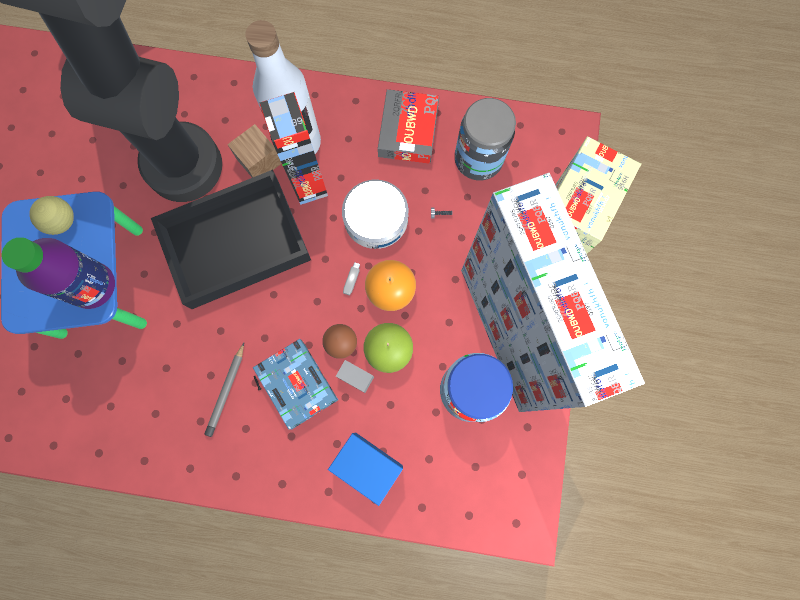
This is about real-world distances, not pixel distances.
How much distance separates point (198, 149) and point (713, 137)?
1.528m

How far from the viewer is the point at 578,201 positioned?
60.8 centimetres

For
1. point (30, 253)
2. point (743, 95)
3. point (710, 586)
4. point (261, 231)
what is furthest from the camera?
point (743, 95)

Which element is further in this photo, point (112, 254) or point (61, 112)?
point (61, 112)

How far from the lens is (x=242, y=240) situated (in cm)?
79.0

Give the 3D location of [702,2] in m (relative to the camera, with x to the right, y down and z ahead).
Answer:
(0.914, -0.899, 1.821)

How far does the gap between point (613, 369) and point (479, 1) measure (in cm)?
164.3

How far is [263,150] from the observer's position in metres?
0.771

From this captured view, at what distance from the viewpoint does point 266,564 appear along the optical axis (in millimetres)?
1504

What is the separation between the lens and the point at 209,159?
778 millimetres

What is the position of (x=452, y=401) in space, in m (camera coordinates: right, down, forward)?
(0.057, 0.111, 0.657)

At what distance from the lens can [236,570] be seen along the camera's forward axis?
1502 mm

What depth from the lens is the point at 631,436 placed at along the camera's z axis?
61.72 inches

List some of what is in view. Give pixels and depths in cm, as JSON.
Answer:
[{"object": "bottle", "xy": [59, 271], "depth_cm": 57.8}, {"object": "ball", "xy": [339, 341], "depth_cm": 72.4}]

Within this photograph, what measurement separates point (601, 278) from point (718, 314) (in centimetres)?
32.6

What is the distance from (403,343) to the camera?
71.5 centimetres

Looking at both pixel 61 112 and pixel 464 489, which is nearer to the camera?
pixel 464 489

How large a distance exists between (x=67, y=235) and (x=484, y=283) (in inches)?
18.82
